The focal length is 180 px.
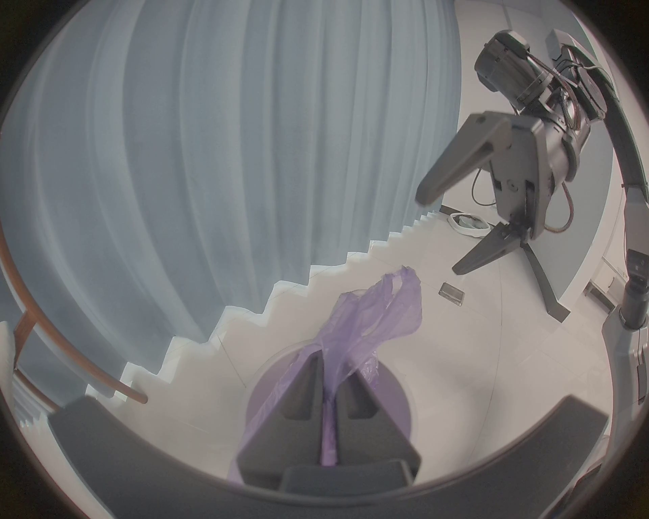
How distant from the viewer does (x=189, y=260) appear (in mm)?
370

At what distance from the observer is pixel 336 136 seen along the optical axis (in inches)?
18.89

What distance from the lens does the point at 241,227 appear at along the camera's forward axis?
36.4 cm

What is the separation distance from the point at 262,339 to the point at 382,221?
2.707 feet

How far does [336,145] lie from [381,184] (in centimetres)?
36.1

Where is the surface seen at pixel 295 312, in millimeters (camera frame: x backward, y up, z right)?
(-615, -189, -107)

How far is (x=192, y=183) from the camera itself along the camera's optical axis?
0.304m

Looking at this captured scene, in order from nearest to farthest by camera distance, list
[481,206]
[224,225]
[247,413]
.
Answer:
[247,413] < [224,225] < [481,206]

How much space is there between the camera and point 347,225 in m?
0.699

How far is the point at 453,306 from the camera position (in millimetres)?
645

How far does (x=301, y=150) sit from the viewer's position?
0.405 m

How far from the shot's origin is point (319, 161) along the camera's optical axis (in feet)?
1.694

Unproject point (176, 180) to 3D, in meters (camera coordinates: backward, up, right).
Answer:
(-0.289, 0.172, -0.321)

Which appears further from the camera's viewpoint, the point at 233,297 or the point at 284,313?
the point at 284,313

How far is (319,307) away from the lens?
25.40 inches

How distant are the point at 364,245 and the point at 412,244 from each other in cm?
41.2

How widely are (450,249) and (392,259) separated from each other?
49.0 centimetres

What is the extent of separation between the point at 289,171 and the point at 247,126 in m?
0.158

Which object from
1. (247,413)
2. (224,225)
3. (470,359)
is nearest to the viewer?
(247,413)

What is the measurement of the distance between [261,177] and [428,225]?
137.8 cm

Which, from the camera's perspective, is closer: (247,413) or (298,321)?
(247,413)

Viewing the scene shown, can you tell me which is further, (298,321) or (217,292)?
(298,321)

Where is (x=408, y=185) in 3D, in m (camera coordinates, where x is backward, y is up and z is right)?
(-0.925, 0.439, 0.493)
